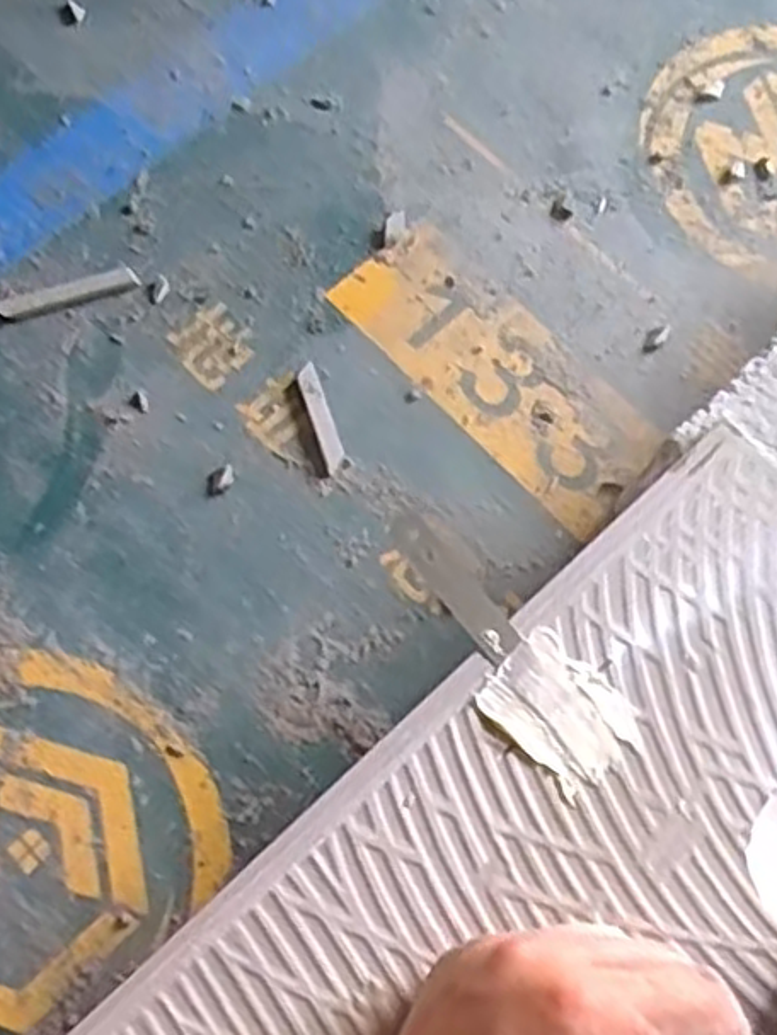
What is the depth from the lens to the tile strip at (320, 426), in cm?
45.4
